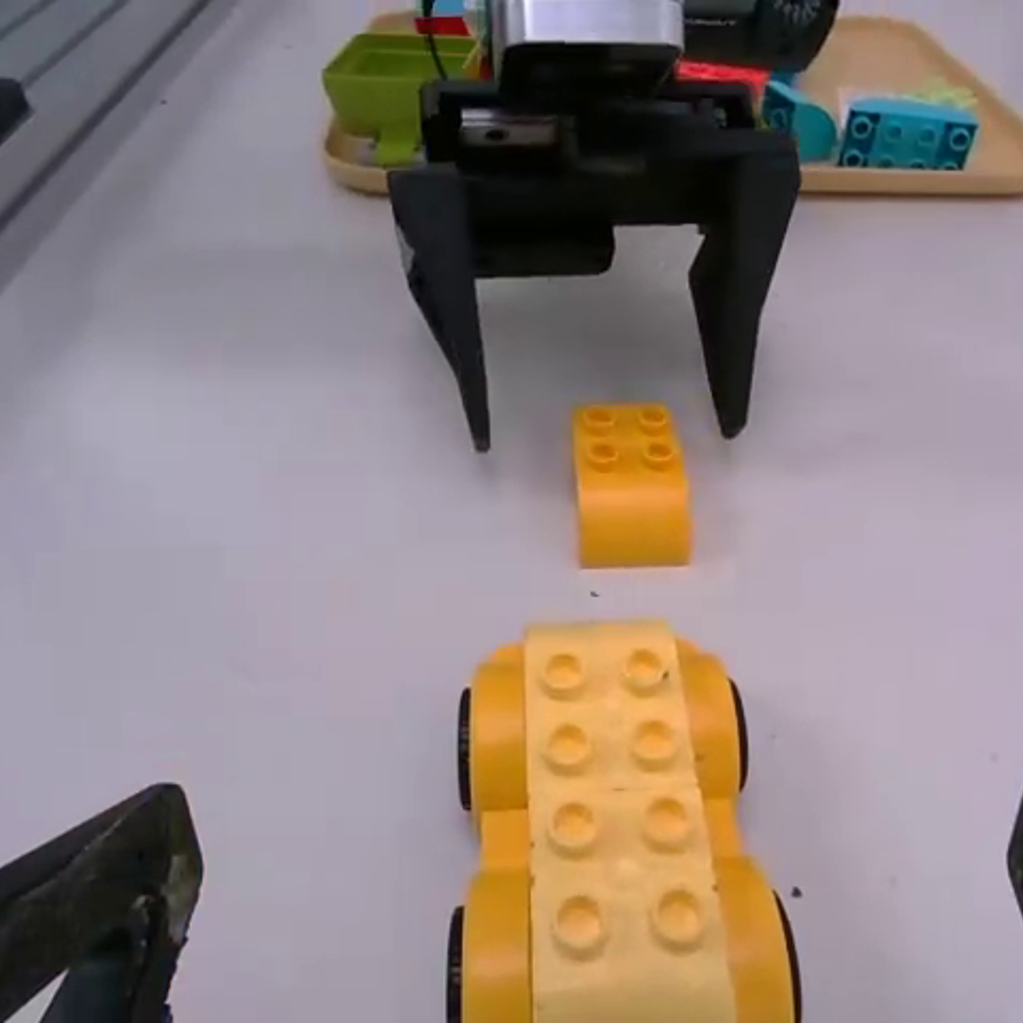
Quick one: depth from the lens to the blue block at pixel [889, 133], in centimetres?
41 cm
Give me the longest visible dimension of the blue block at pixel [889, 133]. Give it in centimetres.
6 cm
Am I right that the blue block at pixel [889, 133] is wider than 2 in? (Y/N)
N
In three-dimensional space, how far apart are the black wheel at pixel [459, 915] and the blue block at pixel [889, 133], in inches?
16 in
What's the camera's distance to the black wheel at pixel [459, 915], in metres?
0.15 m
